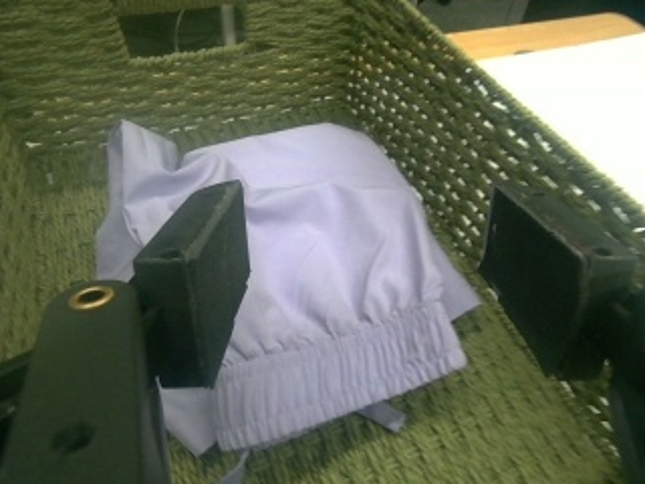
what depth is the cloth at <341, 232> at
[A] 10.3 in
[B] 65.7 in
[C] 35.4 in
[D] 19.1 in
[A] 10.3 in
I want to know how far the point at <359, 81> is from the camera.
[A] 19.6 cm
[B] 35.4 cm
[B] 35.4 cm
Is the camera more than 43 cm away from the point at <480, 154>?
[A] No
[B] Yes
[A] No
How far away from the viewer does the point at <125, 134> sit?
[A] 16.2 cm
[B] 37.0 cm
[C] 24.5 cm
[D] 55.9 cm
[C] 24.5 cm
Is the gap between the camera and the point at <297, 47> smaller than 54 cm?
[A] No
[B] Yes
[B] Yes
